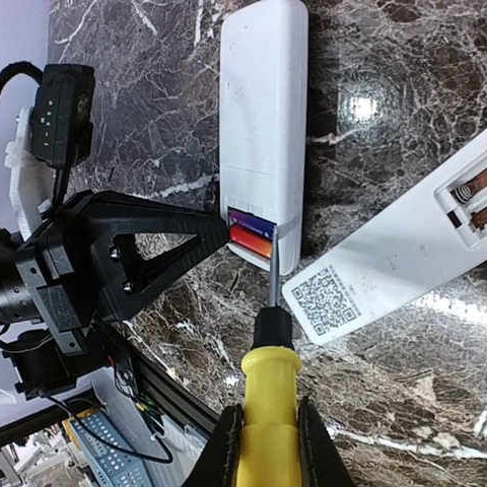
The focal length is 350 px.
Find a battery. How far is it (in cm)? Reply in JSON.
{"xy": [242, 237], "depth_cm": 18.5}
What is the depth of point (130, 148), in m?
0.28
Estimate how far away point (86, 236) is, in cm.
16.1
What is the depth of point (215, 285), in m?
0.24
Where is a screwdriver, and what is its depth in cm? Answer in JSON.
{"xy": [270, 457], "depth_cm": 6.8}
